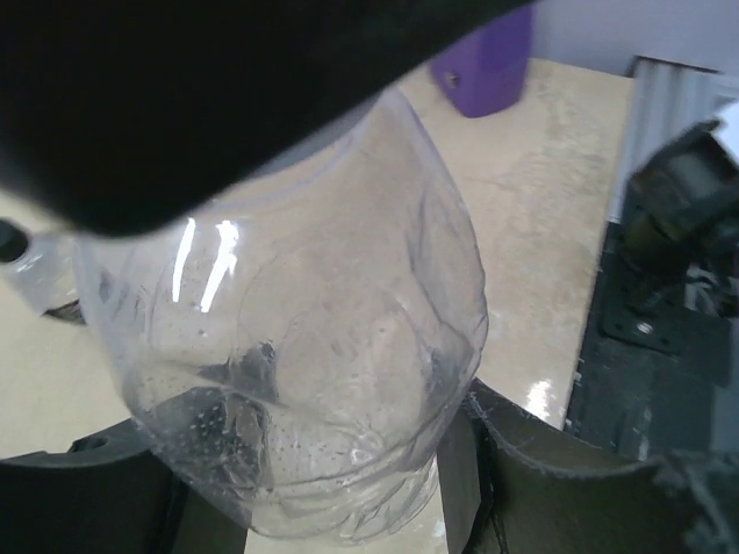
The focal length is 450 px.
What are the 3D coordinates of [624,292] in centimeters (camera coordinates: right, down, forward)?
(24.3, 1.5, 42.6)

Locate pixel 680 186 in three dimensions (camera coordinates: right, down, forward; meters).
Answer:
(0.234, -0.068, 0.335)

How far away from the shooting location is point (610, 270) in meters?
0.438

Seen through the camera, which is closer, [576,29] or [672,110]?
[672,110]

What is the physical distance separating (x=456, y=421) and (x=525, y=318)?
351 millimetres

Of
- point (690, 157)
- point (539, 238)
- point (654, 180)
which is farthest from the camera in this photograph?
point (539, 238)

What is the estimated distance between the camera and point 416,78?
0.590 m

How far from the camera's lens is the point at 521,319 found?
42.8 cm

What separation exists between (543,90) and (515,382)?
0.378m

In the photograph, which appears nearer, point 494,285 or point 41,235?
point 41,235

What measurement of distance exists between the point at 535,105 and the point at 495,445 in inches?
22.35

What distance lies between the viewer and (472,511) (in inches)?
3.25

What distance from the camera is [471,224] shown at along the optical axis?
48.4 cm

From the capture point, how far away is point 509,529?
0.204 ft

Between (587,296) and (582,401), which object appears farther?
(587,296)

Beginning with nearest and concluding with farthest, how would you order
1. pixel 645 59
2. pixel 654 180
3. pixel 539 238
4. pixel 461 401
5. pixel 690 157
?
pixel 461 401, pixel 690 157, pixel 654 180, pixel 539 238, pixel 645 59

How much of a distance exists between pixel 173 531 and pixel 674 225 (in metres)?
0.390

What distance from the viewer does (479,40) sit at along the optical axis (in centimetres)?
47.2

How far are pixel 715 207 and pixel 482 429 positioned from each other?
1.103ft

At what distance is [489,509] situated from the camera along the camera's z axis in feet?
0.237

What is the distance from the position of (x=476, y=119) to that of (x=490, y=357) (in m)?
0.300

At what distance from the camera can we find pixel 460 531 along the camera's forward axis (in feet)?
0.308

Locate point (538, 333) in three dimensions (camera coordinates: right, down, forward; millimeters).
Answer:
(158, 53, 421)
